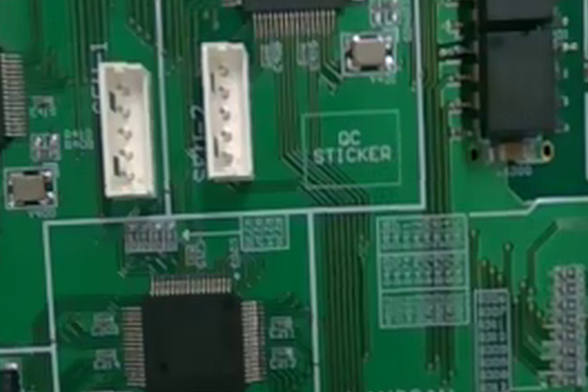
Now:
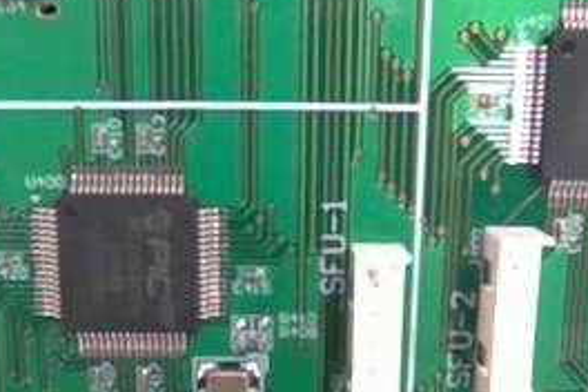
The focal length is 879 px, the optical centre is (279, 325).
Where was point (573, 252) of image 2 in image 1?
[277, 71]
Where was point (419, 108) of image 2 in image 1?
out of view
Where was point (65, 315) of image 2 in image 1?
out of view
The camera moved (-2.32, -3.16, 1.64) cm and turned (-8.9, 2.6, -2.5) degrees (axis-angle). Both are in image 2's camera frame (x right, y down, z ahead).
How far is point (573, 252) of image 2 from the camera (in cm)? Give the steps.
Match in image 1: (277, 71)
Lens distortion: small
Corrected for the turn = (277, 71) rotated by (8.9, -2.6, 2.5) degrees = (251, -86)
Disparity in y = -86 - 252 = -338 px
Pixels from centre = -86 - 325 = -411 px
Depth = (focal length × move down - pixels from centre × move ahead) / disparity = (879 × (-3.16) - (-411) × 1.64) / (-338) = (-2777.64 - (-674.04)) / (-338) = -2103.6 / (-338) = 6.2 cm
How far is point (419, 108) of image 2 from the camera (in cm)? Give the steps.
Match in image 1: out of view, so can't triangulate
Depth by eye ≈ 5.9 cm
